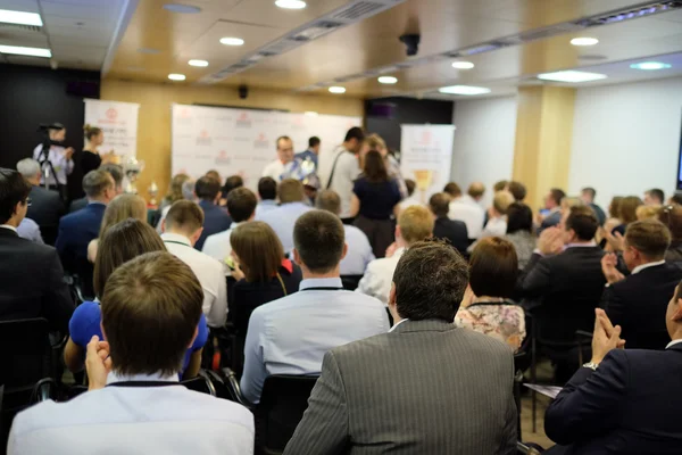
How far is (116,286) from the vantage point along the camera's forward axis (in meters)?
1.34

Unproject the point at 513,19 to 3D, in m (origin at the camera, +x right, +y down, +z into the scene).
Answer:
(1.44, -1.73, 5.43)

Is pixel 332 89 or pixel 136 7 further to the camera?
pixel 332 89

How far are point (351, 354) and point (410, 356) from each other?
15 cm

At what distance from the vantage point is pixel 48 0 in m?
5.70

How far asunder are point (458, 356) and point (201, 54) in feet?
23.8

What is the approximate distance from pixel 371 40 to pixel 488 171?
23.0 ft

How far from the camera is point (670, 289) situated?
3.31 metres

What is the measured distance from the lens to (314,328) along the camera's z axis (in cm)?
235

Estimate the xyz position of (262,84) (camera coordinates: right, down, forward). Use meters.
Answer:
(-1.40, -2.53, 11.55)

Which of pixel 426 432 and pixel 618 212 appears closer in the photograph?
pixel 426 432

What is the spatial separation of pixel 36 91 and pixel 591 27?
30.1 feet

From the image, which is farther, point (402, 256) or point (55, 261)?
point (55, 261)

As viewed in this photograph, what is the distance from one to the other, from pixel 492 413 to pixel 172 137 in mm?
10404

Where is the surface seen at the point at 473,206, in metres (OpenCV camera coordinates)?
(1.69, -0.27, 8.30)

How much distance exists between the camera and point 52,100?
11.2 metres

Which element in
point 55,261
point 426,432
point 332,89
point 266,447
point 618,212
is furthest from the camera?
point 332,89

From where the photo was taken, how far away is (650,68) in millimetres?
8492

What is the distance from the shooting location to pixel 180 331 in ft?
4.31

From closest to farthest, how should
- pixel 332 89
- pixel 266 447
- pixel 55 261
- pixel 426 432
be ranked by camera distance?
pixel 426 432
pixel 266 447
pixel 55 261
pixel 332 89

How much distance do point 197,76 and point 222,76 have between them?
450 mm

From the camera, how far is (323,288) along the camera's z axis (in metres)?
2.48

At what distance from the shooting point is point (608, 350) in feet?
6.48
